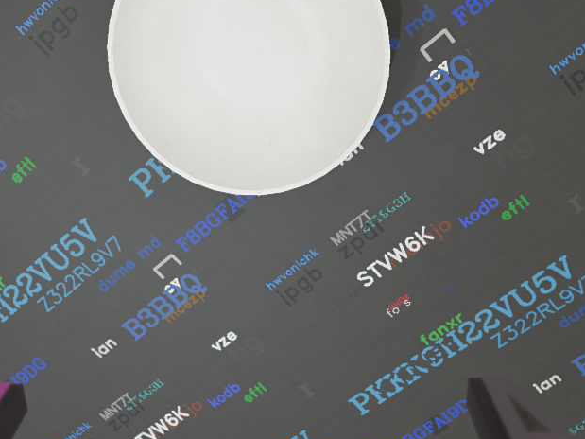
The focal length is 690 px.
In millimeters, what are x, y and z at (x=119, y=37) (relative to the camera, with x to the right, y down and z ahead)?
(-98, -103, 392)

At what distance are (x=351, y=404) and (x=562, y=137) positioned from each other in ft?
0.806

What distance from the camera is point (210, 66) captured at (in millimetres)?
429

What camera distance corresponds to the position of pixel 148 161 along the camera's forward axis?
18.02 inches

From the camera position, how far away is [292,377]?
1.706 ft

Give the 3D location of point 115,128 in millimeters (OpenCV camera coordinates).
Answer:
(-115, -60, 450)

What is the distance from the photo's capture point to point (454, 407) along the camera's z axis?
1.728 ft

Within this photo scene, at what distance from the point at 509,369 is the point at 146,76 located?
13.04 inches

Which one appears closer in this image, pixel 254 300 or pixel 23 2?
pixel 23 2

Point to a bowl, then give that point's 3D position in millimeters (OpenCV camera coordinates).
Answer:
(249, 82), at (-27, -85, 432)

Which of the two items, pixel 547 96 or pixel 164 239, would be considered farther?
pixel 164 239

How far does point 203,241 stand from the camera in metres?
0.479

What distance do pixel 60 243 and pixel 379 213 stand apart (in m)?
0.222

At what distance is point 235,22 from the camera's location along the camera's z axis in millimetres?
418

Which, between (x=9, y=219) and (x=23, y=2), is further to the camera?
(x=9, y=219)

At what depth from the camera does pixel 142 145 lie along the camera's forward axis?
0.454 m

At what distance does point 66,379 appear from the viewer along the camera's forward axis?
0.526m

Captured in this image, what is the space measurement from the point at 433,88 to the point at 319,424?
0.883 ft
